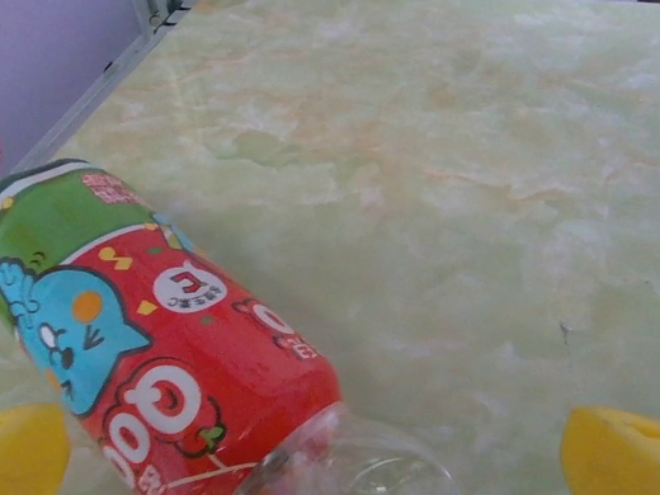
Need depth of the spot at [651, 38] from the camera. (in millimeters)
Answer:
331 mm
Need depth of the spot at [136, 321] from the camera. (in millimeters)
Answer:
127 mm
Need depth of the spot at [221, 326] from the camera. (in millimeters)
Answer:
128 mm
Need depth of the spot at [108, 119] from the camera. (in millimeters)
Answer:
296 mm
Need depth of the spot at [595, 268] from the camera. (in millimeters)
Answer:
210 mm
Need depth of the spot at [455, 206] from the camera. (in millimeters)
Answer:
237 mm
